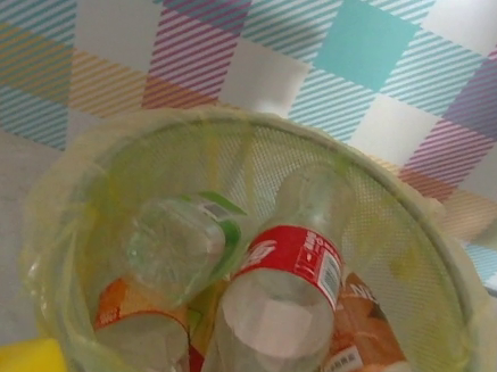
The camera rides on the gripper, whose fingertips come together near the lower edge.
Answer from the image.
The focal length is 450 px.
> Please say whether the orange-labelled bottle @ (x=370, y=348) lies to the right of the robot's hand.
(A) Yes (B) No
A
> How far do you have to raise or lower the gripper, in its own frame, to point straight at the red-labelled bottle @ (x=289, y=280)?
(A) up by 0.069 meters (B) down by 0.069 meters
B
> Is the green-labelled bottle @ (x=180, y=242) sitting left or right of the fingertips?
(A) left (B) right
A
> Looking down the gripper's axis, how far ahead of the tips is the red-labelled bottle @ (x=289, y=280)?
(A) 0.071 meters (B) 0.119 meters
B
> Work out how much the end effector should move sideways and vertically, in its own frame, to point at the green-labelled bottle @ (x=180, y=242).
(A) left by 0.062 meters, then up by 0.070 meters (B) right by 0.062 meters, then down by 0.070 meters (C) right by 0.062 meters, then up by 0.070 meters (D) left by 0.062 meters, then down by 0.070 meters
D
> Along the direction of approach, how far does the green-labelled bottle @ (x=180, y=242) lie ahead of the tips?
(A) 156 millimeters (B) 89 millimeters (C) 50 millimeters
A
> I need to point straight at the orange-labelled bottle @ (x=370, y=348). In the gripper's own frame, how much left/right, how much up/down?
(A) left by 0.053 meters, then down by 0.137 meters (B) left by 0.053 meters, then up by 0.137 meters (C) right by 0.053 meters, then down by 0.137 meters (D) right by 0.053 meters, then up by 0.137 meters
C
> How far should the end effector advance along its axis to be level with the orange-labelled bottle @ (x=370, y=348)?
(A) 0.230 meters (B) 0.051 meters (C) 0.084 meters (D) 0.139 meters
D
